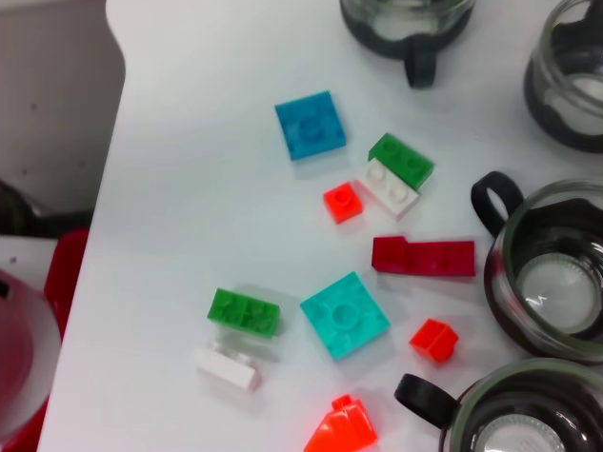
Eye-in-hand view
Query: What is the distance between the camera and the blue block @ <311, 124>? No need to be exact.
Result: Approx. 313 millimeters
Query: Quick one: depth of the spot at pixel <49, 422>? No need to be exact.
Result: Approx. 269 millimeters
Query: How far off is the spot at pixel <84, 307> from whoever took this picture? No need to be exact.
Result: Approx. 289 millimeters
